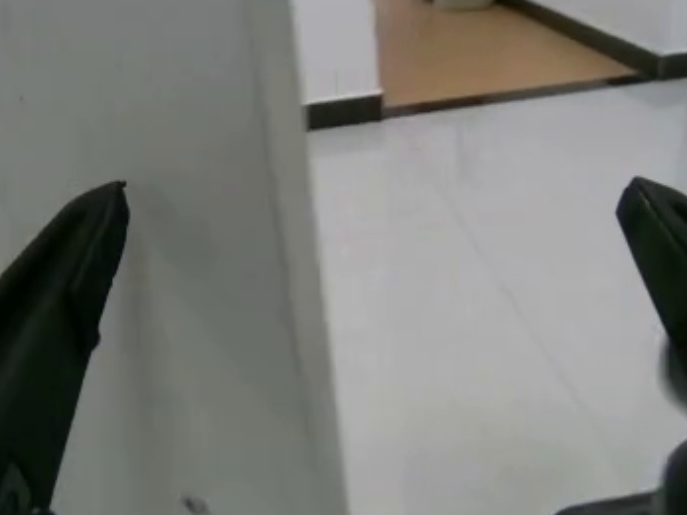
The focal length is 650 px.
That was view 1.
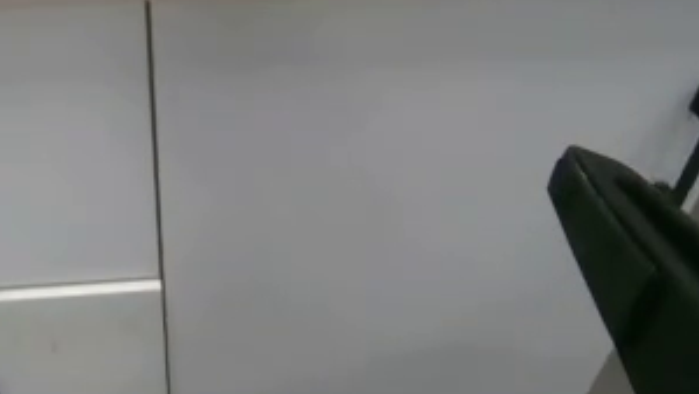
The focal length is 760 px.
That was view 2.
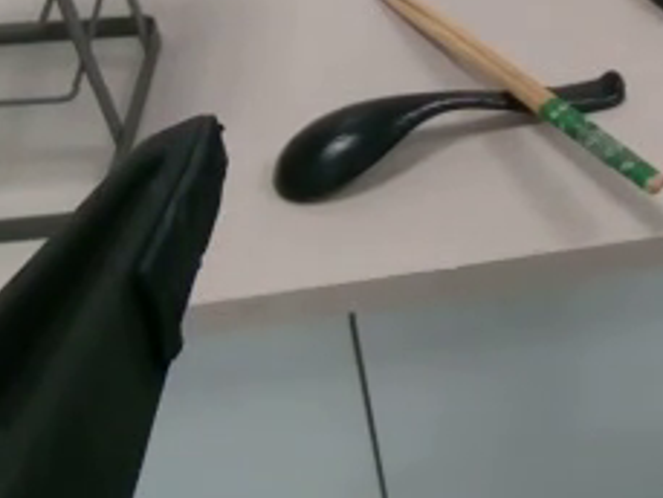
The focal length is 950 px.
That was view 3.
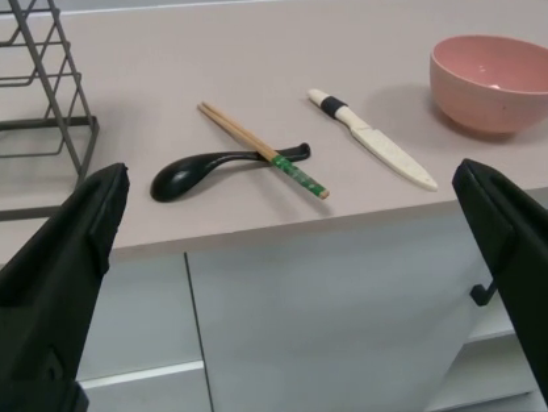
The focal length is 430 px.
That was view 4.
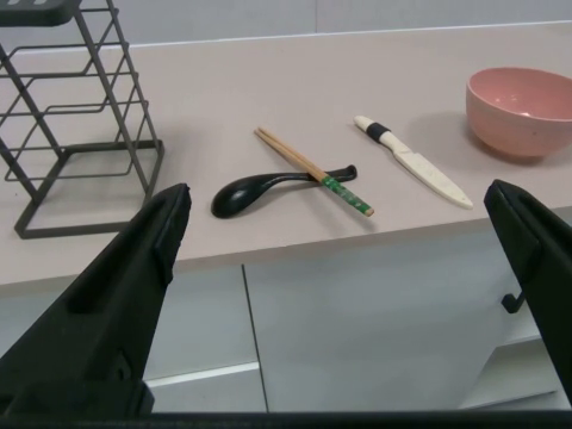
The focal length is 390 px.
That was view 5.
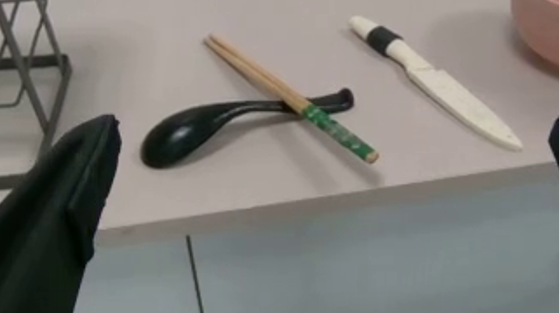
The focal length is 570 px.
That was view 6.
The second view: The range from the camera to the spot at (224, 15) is 16 in.
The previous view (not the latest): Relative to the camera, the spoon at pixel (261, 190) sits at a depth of 15 in.
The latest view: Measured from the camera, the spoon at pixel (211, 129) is 15 in away.
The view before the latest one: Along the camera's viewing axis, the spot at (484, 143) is 19 in out.
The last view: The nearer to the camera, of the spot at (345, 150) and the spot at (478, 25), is the spot at (345, 150).
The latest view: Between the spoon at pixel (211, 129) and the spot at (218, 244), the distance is 3 in.
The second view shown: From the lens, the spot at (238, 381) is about 24 in away.
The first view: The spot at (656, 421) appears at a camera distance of 35 in.
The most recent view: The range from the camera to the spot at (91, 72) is 19 in.
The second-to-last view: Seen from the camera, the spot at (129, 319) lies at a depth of 3 in.
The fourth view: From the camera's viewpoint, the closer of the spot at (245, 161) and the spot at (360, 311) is the spot at (245, 161).
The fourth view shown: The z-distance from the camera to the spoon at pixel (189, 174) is 15 in.
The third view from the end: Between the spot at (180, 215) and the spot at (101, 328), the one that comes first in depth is the spot at (180, 215).
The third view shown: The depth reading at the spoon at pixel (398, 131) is 15 in.
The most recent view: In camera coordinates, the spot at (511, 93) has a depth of 18 in.
